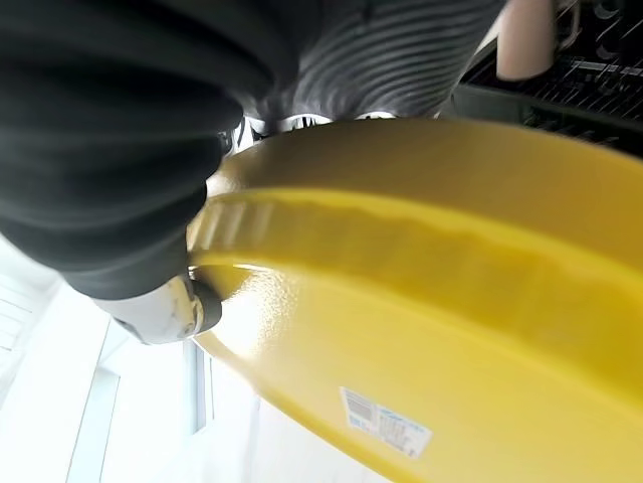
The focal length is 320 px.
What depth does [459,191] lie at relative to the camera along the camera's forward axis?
5.2 centimetres

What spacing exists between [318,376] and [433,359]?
62mm

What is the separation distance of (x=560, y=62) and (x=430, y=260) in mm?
631

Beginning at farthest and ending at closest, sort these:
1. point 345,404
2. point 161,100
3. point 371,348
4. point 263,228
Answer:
point 345,404, point 371,348, point 263,228, point 161,100

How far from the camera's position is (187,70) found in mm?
44

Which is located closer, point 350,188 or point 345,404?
point 350,188

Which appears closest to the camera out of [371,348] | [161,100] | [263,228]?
[161,100]

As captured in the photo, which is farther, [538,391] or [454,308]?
[538,391]

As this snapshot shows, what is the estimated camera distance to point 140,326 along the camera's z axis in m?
0.08

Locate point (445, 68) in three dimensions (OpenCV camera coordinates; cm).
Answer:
(3.2, -4.3, 7.2)

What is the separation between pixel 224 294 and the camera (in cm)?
12.2

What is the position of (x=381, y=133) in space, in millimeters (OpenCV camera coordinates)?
(16, -26, 65)

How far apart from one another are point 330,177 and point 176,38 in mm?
34

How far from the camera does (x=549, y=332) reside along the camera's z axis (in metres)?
0.04

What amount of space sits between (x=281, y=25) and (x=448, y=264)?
0.04 metres

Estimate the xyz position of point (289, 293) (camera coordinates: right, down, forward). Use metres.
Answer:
(-0.005, 0.011, 0.104)

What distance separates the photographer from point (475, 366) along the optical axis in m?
0.09

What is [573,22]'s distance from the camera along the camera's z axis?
0.46m

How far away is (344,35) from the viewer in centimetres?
6.3

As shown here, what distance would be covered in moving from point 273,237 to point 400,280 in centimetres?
2.8

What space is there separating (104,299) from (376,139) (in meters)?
0.07

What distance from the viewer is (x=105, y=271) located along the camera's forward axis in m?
0.06

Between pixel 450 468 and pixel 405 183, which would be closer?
pixel 405 183
